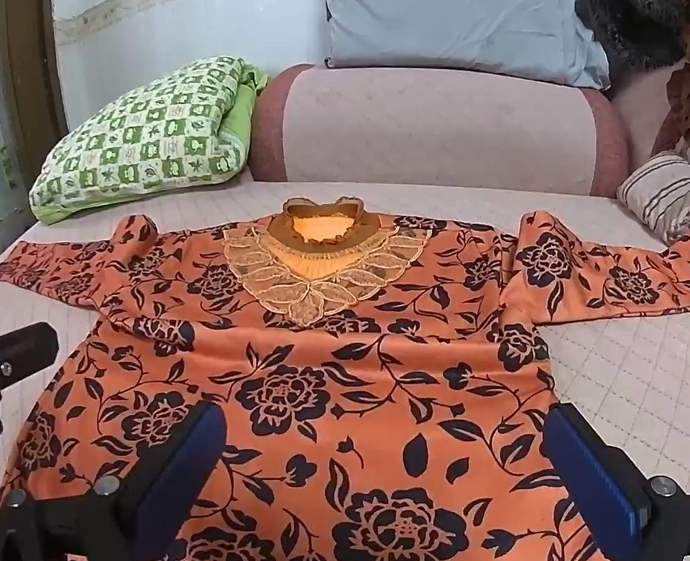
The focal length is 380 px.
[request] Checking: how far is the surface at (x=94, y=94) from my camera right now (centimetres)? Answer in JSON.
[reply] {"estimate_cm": 110.4}
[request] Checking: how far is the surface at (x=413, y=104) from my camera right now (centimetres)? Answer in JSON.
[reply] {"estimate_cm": 64.6}
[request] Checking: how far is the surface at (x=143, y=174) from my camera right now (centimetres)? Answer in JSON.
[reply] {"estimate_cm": 60.1}
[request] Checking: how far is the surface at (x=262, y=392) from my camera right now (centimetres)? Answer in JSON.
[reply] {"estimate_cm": 29.2}
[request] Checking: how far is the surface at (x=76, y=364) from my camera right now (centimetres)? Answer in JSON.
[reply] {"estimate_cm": 31.2}
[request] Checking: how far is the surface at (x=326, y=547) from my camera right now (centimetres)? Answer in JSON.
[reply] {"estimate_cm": 18.7}
